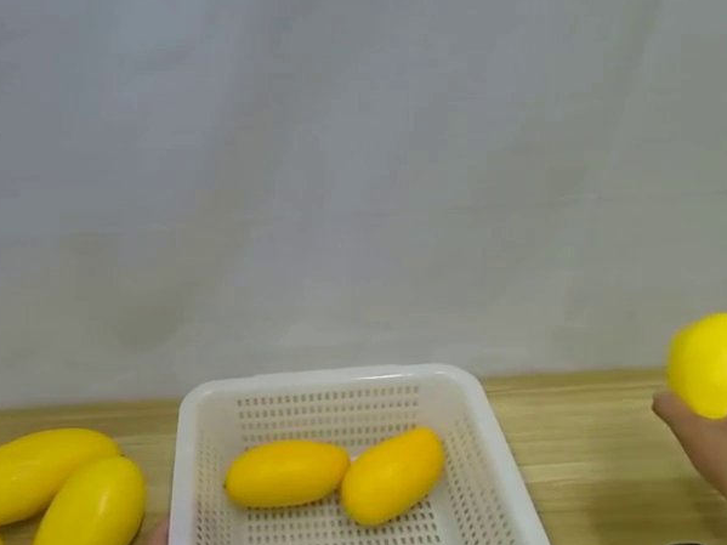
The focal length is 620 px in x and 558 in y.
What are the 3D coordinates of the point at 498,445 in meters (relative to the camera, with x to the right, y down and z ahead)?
(0.107, 0.155, 0.506)

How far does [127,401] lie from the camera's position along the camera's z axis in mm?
630

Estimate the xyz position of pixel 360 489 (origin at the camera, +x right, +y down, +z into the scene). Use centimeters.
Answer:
(-0.2, 21.0, 52.8)

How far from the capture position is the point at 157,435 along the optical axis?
626mm

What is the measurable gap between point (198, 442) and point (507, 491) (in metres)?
0.25

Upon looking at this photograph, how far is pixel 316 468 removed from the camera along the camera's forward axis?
1.803 feet

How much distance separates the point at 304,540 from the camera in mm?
526

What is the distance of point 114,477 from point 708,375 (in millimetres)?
483

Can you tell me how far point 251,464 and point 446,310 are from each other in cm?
26.3

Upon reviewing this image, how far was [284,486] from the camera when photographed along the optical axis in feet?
1.76

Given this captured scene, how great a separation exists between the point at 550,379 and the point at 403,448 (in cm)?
22.6

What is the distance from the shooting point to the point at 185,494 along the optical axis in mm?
450

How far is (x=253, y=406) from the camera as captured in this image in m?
0.56

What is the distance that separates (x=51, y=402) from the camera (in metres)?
0.62

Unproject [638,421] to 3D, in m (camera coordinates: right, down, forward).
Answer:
(0.274, 0.169, 0.660)

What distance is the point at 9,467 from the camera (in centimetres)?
50.9
